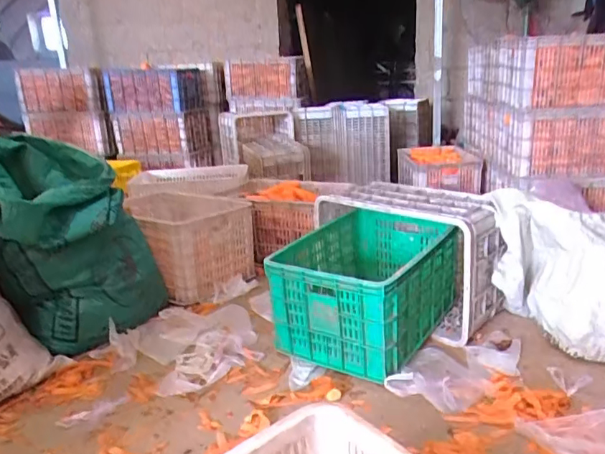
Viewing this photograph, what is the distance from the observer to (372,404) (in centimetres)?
110.0

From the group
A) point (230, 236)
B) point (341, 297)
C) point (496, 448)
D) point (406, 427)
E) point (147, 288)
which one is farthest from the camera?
point (230, 236)

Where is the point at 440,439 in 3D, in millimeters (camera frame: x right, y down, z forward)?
(280, 431, 1002)

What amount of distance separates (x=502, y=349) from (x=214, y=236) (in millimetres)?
975

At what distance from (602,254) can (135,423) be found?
1117mm

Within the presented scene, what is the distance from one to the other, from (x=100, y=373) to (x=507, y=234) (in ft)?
3.642

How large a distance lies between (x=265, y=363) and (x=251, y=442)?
68.0 centimetres

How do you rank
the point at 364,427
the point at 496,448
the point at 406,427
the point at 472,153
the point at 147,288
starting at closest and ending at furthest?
the point at 364,427 → the point at 496,448 → the point at 406,427 → the point at 147,288 → the point at 472,153

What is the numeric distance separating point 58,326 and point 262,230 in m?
0.797

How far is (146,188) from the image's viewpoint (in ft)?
7.295

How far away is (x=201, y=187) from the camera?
227.5cm

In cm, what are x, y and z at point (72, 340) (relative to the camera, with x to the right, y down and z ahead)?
(-59.0, 29.3, 134.1)

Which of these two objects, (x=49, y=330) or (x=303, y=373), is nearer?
(x=303, y=373)

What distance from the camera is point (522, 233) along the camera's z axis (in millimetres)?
1320

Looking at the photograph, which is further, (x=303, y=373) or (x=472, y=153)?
(x=472, y=153)

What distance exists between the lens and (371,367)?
1152 mm

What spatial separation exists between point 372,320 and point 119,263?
724mm

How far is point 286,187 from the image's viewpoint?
6.999 feet

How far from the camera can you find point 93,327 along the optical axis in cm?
135.7

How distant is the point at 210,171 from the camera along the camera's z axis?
2.496 meters

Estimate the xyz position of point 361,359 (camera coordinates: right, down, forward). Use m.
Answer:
(0.138, 0.310, 1.167)

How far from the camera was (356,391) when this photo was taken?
1.138 m

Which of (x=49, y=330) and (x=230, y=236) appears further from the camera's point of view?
(x=230, y=236)
